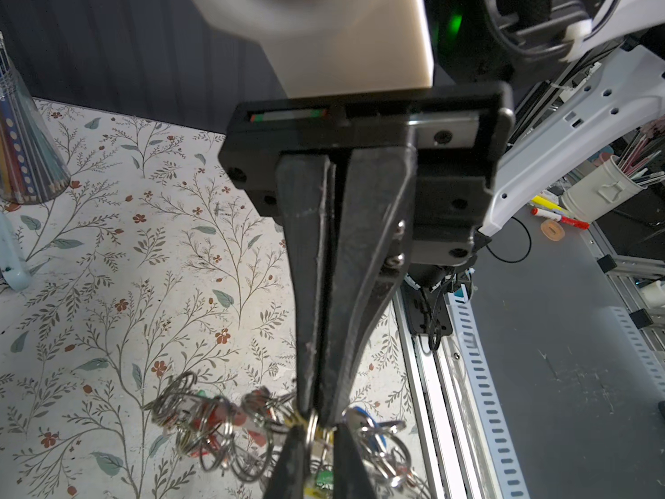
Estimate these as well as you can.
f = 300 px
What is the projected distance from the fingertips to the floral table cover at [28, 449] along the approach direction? About 4.9 in, forward only.
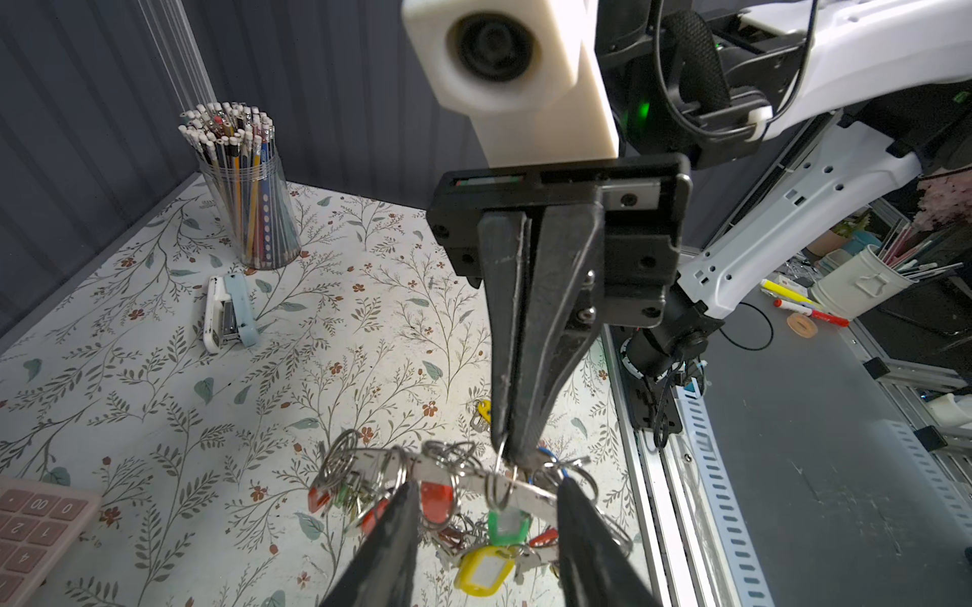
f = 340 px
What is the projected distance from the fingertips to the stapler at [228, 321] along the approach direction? About 11.9 in, forward only.
